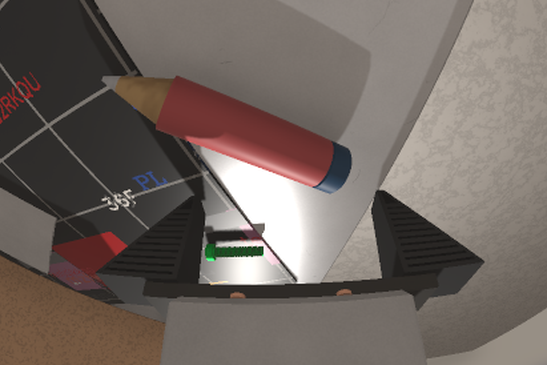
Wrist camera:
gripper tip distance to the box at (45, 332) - 0.24 metres
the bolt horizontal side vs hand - left
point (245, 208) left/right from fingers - left by 0.02 metres
